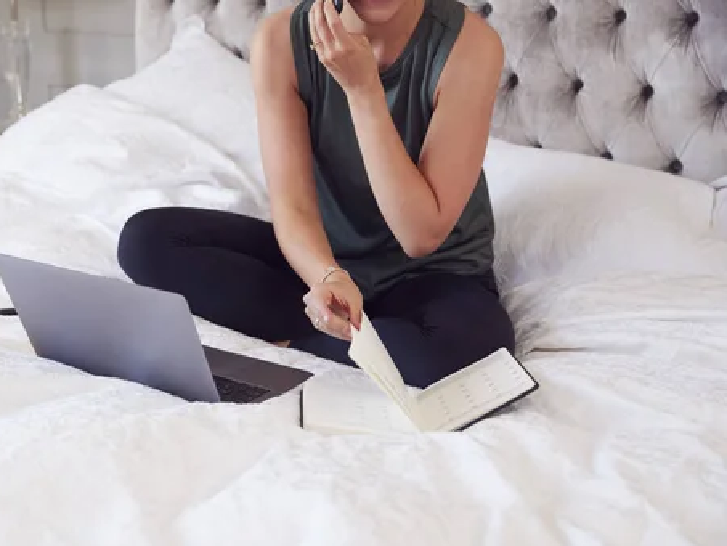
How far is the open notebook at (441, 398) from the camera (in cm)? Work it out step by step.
Opposite edges: (310, 379), (532, 391)
True span: about 21.9 cm
Span in pixels = sqrt((532 - 310)^2 + (391 - 379)^2) = 222 px
Focal length: about 900 px
Distance = focal length * true span / span in pixels = 900 * 21.9 / 222 = 88.8 cm
